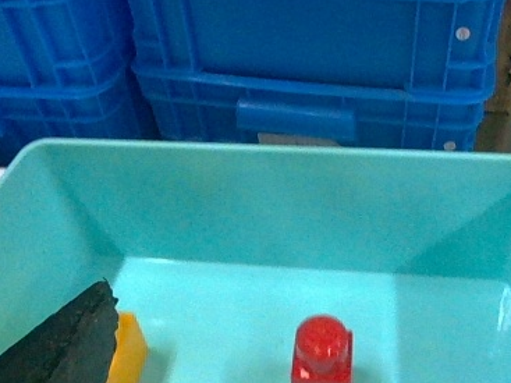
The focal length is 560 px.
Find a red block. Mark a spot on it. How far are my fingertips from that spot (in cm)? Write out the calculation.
Where the fingertips would meet: at (346, 305), depth ≈ 10.1 cm
Red block: at (322, 364), depth ≈ 27.6 cm
Forward = object depth - fingertip depth = 27.6 - 10.1 = 17.5 cm
Right of the fingertips ≈ 0.4 cm
Down from the fingertips ≈ 6.8 cm
Total distance = √(forward² + right² + down²) = √(17.5² + 0.4² + 6.8²) = 18.8 cm
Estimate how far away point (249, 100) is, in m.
0.486
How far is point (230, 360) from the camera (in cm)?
33.2
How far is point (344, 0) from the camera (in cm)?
41.8
